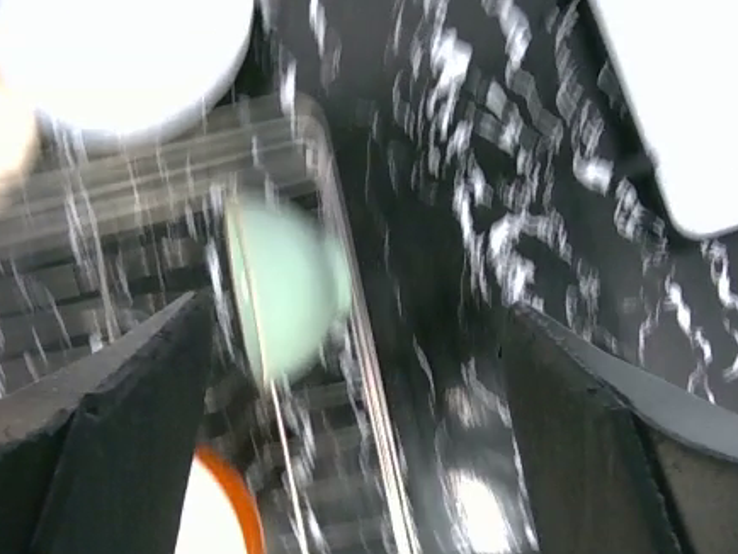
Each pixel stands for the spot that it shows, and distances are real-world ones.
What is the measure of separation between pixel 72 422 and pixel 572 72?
47.8 cm

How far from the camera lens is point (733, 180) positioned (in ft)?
1.360

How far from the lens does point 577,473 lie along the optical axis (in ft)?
0.332

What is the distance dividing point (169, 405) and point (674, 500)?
84 millimetres

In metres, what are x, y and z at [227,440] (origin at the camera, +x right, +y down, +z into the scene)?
(-0.103, 0.119, 0.490)

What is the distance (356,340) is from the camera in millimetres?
487

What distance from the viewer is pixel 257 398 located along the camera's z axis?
19.30 inches

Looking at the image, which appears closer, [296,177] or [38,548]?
[38,548]

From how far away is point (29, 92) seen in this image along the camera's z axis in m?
0.489

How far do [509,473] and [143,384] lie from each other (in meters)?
0.403

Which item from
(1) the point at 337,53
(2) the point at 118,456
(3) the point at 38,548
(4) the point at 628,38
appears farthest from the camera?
(1) the point at 337,53

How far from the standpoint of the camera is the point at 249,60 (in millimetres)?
516

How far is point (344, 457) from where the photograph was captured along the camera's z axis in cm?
48.0

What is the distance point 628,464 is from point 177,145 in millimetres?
487

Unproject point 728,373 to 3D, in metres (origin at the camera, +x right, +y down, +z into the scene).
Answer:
(0.245, 0.065, 0.459)

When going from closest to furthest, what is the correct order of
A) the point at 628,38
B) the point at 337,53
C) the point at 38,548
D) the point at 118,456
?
1. the point at 38,548
2. the point at 118,456
3. the point at 628,38
4. the point at 337,53

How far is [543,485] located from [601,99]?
0.424 metres

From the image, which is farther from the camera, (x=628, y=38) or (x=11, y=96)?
(x=11, y=96)

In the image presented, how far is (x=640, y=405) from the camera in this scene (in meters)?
0.089

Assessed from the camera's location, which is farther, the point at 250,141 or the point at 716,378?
the point at 250,141

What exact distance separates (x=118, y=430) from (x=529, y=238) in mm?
417

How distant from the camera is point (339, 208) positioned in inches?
19.57

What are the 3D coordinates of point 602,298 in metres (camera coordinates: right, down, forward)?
(0.164, 0.015, 0.472)
